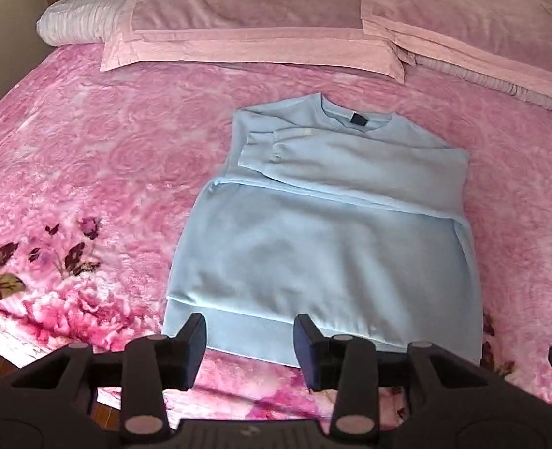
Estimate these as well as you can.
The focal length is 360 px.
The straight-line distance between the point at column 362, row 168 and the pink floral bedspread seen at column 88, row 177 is 49.3 cm.
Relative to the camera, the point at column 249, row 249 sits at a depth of 50.6 cm.
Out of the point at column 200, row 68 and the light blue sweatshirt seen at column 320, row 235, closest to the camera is the light blue sweatshirt seen at column 320, row 235.
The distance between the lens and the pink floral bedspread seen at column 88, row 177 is 59.3 cm.
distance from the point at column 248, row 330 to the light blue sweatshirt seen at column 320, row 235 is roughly 17.6 cm
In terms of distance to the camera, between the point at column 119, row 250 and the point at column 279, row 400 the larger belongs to the point at column 119, row 250.
